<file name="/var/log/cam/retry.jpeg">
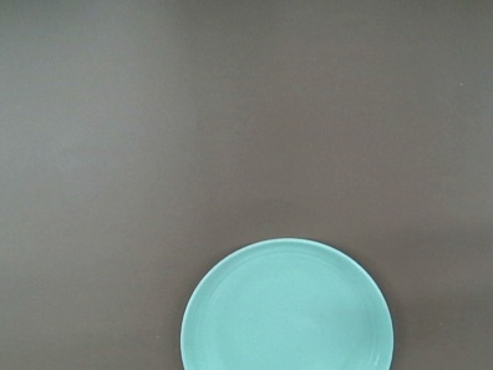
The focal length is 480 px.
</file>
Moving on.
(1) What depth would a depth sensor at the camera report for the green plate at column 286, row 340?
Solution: approximately 18.1 inches
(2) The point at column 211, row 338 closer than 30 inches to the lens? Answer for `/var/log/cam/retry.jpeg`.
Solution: yep
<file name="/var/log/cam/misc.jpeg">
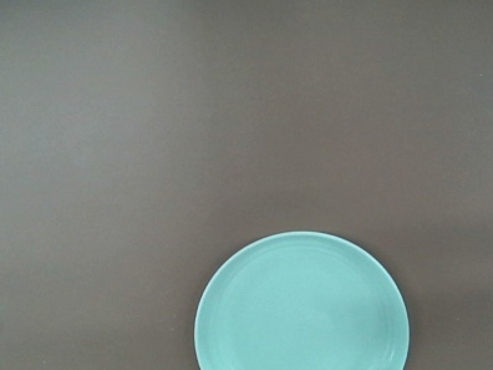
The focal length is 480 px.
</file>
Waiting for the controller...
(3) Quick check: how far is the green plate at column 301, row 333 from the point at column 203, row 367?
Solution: approximately 3.9 inches
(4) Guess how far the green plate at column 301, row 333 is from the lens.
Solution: approximately 17.9 inches
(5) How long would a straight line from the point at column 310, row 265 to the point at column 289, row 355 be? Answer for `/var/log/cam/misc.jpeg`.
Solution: approximately 3.6 inches
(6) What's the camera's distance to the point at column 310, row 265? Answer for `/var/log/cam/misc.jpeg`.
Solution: approximately 17.7 inches
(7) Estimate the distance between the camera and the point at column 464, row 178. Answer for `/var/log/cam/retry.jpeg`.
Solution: approximately 17.3 inches
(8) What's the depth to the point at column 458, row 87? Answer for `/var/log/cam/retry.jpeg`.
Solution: approximately 17.3 inches
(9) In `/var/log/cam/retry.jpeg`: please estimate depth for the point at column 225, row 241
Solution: approximately 18.4 inches
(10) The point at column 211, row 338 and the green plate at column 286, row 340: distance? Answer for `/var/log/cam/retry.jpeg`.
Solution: approximately 2.9 inches
